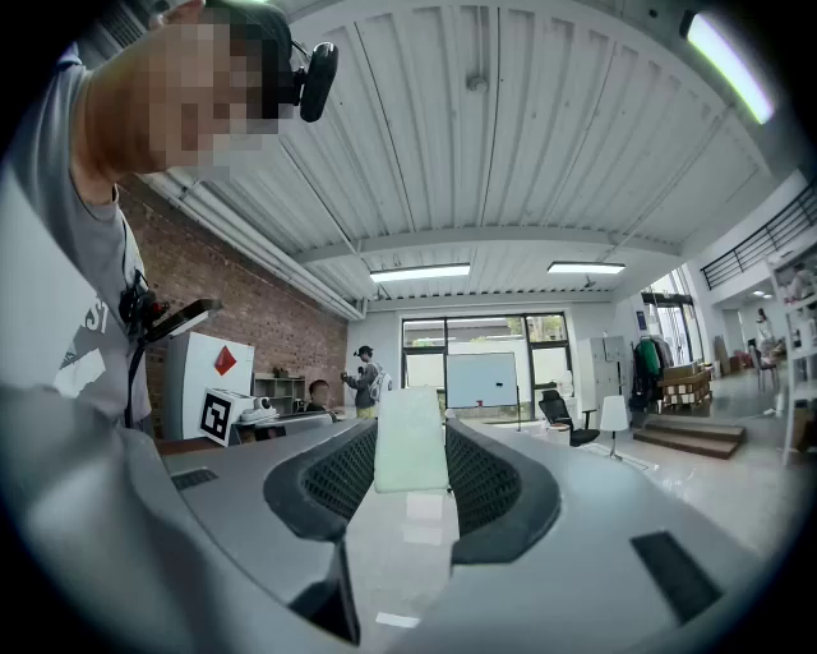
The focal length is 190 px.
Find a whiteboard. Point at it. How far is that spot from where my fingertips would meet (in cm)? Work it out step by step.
Where the fingertips would meet: at (397, 417), depth: about 10.7 cm
Whiteboard: at (478, 378), depth: about 303.5 cm
Forward = object depth - fingertip depth = 303.5 - 10.7 = 292.8 cm
Right of the fingertips: about 113.3 cm
Down from the fingertips: about 80.6 cm
Total distance = sqrt(forward^2 + right^2 + down^2) = sqrt(292.8^2 + 113.3^2 + 80.6^2) = 324.1 cm
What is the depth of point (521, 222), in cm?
177.7
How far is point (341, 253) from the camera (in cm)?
213.2
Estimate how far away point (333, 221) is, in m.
1.657
